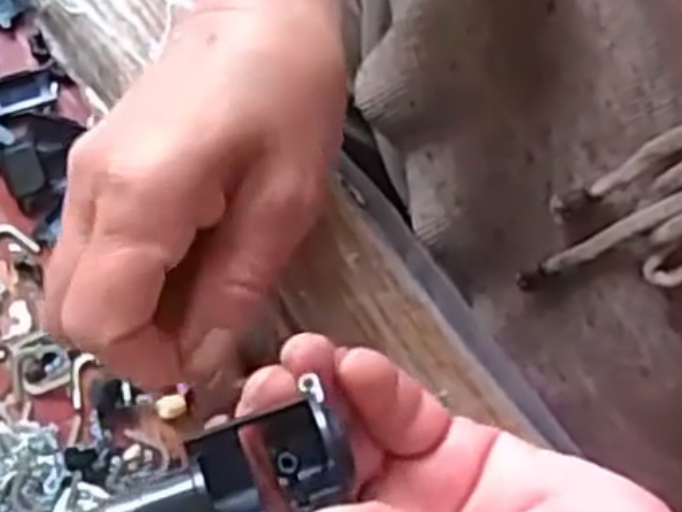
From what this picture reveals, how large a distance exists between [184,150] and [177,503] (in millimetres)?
80

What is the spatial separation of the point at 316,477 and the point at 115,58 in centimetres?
16.9

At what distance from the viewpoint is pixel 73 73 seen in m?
0.34

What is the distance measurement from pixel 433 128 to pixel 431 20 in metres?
0.04

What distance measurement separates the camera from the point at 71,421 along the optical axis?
1.049 feet

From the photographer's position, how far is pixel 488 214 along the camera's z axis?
387mm

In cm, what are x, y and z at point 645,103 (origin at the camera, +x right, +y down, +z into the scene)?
(8.7, -4.5, 31.6)

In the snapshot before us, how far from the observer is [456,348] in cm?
32.6

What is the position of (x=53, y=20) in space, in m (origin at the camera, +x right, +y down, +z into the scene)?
(-0.098, -0.080, 0.343)

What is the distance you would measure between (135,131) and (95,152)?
0.45 inches

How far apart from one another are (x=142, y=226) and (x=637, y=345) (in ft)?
0.61

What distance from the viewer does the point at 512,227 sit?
0.39 meters

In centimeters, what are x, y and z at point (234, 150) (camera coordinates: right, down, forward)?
(-2.6, -2.6, 25.2)

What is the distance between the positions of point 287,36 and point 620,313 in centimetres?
16.1

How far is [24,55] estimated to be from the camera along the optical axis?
0.34 metres

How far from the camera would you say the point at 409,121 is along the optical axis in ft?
1.32

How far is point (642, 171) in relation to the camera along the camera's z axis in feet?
1.06

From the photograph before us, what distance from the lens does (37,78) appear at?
342 mm
